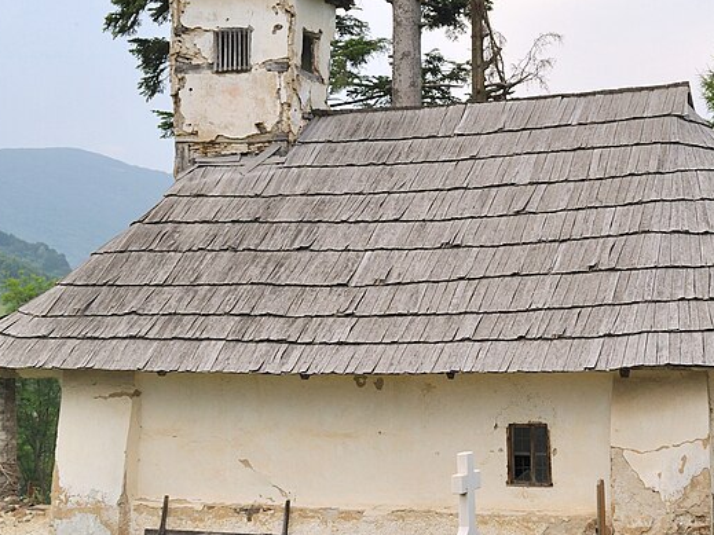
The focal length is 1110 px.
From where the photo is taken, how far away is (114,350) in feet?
36.5

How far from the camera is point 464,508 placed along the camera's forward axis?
303 inches

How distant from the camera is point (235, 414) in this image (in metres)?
11.2

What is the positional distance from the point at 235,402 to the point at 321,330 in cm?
132

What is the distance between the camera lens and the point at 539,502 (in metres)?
9.92

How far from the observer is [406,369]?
9.80 m

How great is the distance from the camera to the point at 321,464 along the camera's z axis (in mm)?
10862

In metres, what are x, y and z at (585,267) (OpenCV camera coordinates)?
(2.11, 0.00, 10.07)

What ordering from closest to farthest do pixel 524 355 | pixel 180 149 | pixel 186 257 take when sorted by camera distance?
1. pixel 524 355
2. pixel 186 257
3. pixel 180 149

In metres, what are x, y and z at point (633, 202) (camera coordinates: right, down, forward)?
(2.68, -0.63, 10.52)

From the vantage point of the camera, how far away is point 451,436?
1036cm

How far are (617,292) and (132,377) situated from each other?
5.00 m

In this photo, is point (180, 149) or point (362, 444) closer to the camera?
point (362, 444)

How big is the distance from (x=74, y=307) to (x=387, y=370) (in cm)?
373

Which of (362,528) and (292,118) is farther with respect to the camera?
(292,118)

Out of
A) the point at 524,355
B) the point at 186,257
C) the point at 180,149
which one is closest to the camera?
the point at 524,355

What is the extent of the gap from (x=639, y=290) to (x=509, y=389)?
5.06 ft

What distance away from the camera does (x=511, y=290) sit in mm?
10205

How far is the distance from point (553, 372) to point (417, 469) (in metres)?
1.96

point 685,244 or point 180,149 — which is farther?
point 180,149

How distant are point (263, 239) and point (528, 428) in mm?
3628

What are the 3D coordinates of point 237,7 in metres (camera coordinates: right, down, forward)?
(-1.46, -3.22, 13.99)

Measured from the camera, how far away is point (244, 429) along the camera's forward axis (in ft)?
36.6
